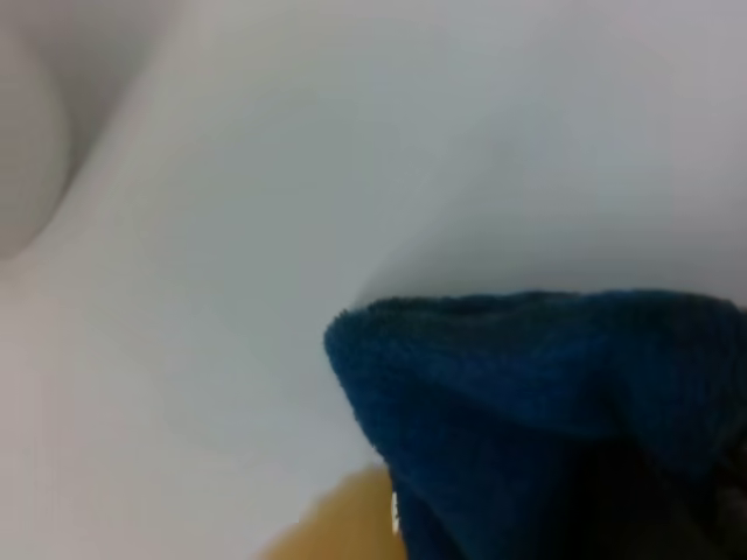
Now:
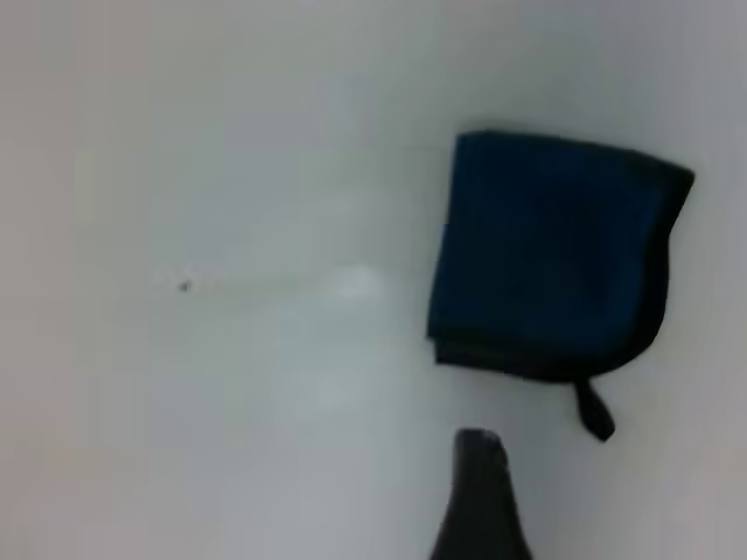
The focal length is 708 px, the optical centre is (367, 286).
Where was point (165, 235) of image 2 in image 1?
out of view
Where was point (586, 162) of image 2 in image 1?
out of view
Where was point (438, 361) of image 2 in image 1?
out of view
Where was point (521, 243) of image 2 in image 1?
out of view
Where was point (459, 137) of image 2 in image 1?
out of view
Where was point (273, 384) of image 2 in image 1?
out of view
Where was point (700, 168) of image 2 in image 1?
out of view
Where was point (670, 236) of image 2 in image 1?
out of view
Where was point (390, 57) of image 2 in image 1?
out of view
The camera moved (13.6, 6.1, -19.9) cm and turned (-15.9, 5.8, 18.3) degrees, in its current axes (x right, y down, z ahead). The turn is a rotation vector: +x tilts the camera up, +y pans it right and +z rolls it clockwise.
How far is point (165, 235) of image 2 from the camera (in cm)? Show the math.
Match in image 1: out of view, so can't triangulate
Depth ≈ 35.4 cm
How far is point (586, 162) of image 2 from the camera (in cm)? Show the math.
Match in image 1: out of view, so can't triangulate
Depth ≈ 35.0 cm
